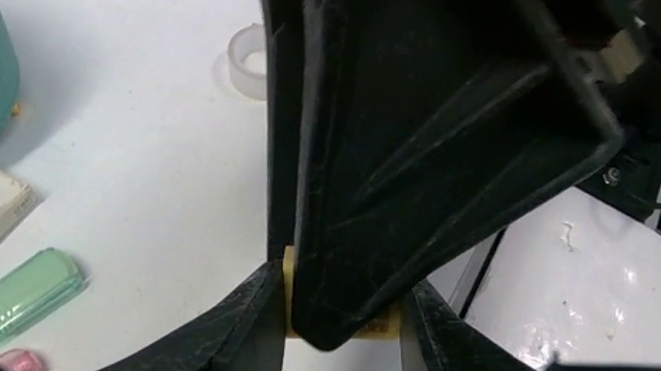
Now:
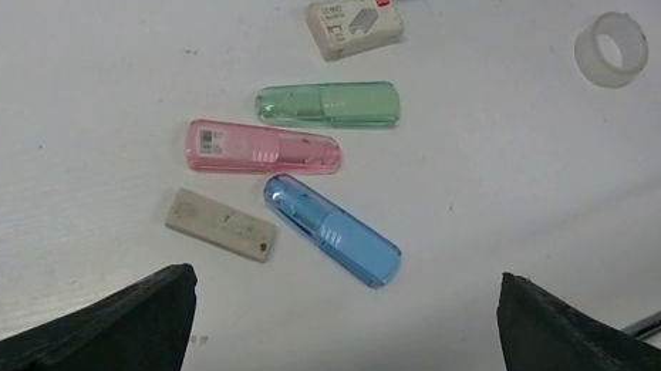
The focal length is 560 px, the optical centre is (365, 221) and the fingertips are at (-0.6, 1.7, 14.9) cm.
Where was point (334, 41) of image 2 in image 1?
out of view
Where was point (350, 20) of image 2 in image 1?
out of view
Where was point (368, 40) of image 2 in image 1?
out of view
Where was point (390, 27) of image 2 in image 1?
[11, 196]
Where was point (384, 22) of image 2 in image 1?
[1, 195]
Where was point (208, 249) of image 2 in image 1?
out of view
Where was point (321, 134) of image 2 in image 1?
[2, 352]
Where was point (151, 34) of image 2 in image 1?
out of view
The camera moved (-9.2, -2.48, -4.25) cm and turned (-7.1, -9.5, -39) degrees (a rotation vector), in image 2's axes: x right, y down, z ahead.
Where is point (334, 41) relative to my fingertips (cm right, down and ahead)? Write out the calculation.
Same point in image 1: out of view, so can't triangulate
Depth by eye ~ 32.8 cm
Right of the camera = (x - centre x) * depth / focal length = (334 - 365) * 32.8 / 560 = -1.8 cm
Down from the camera = (y - centre y) * depth / focal length = (41 - 221) * 32.8 / 560 = -10.5 cm
From the fingertips = (right, down, depth) - fingertips = (-1.8, -10.5, 32.8) - (-0.6, 1.7, 14.9) = (-1.2, -12.2, 17.9) cm
If I closed now, would that point be between the fingertips? no
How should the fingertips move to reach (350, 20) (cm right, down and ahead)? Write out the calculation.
Same point in image 1: out of view, so can't triangulate
Depth by eye ~ 33.4 cm
Right of the camera = (x - centre x) * depth / focal length = (350 - 365) * 33.4 / 560 = -0.9 cm
Down from the camera = (y - centre y) * depth / focal length = (20 - 221) * 33.4 / 560 = -12.0 cm
From the fingertips = (right, down, depth) - fingertips = (-0.9, -12.0, 33.4) - (-0.6, 1.7, 14.9) = (-0.3, -13.7, 18.5) cm
If I closed now, would that point be between the fingertips? no
